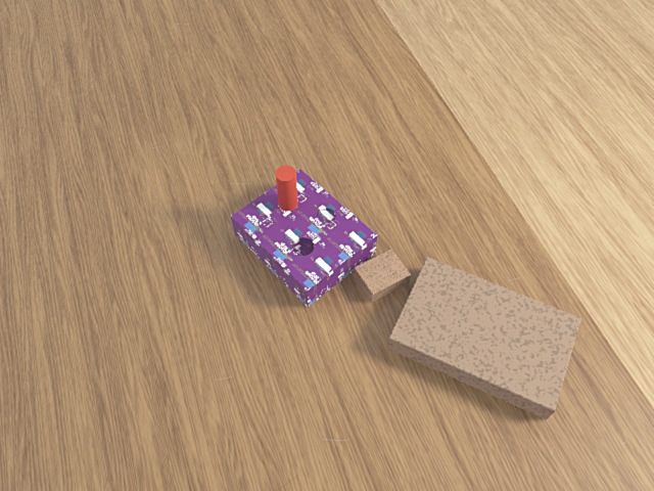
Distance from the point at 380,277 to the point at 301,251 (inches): 4
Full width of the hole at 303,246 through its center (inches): 1
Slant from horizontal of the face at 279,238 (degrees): 0
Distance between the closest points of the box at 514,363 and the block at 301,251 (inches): 2
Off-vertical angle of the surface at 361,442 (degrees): 90
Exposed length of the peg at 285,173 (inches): 2
